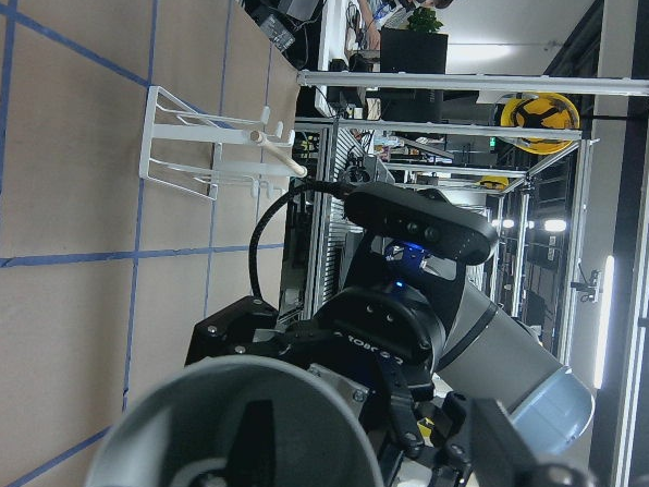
In the depth comparison of point 99,406 and point 553,422, the closer one is point 553,422.
The camera is separated from point 98,160 by 24.3 in.
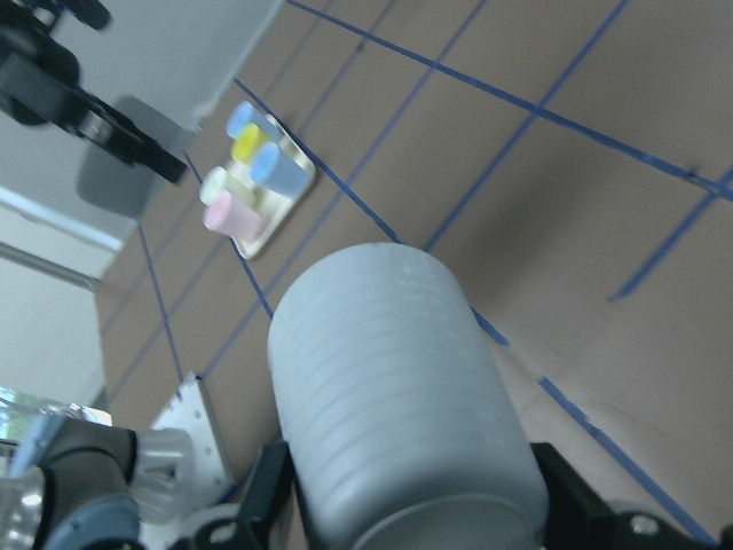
In the depth comparison of point 677,497 and point 203,163, the closer one is point 677,497.
The camera is separated from point 566,348 by 20.4 in.
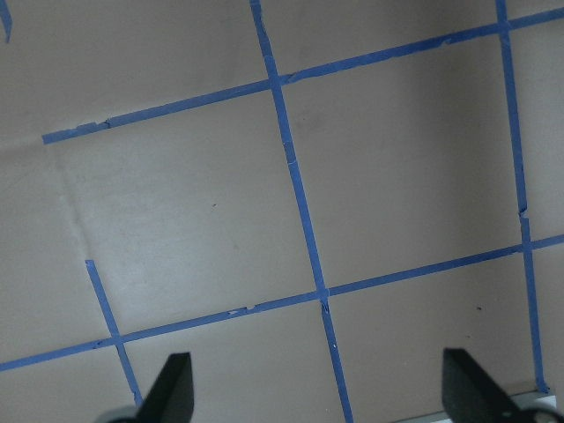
In the depth comparison of point 422,131 and point 463,393, the closer one is point 463,393.
The camera is separated from point 190,60 by 16.0 in.
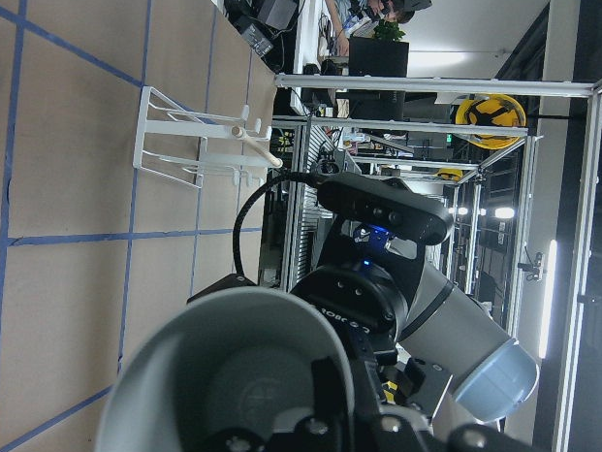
In the depth comparison of point 255,274 and point 2,287, the closer one is point 2,287.
The camera is separated from point 102,78 by 24.0 in.
